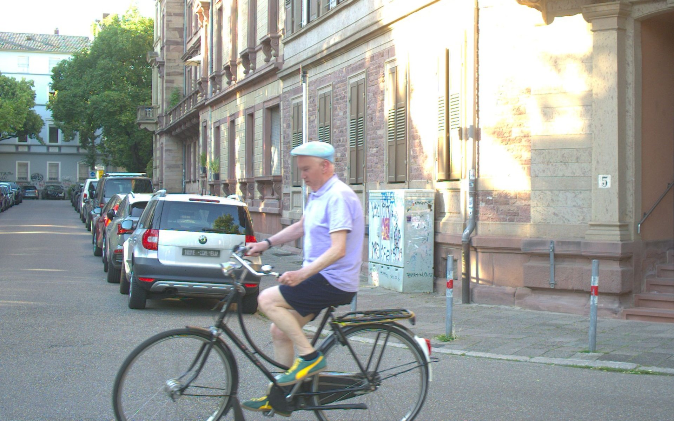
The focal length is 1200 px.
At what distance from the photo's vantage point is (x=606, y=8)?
15.4 meters

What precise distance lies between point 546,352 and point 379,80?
36.5 ft

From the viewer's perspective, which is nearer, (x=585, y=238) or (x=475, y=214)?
(x=585, y=238)

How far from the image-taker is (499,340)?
13505mm

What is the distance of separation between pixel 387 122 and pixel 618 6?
768 cm

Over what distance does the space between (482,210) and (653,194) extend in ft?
8.49

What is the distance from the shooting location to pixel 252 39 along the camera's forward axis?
123 feet

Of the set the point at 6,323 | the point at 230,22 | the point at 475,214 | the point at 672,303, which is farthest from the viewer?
the point at 230,22

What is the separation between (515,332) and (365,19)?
36.8ft

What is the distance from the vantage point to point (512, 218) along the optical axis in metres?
16.8

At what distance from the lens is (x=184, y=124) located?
59.6m

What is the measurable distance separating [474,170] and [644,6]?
12.0ft

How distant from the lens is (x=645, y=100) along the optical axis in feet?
50.2

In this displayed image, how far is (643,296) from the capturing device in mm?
15358

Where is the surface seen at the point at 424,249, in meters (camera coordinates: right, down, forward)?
(1.39, 0.68, 18.66)

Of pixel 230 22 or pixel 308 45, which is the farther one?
pixel 230 22

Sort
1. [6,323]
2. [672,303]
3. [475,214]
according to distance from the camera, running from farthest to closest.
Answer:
[475,214] > [672,303] > [6,323]

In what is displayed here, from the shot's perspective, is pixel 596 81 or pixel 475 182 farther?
pixel 475 182

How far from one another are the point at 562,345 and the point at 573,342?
0.34 metres

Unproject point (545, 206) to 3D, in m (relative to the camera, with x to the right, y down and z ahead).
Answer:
(2.85, 0.00, 16.31)

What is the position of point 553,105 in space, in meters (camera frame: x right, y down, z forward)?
(2.94, -1.34, 16.19)

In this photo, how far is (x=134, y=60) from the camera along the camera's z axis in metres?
78.2

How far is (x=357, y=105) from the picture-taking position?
24.7 meters
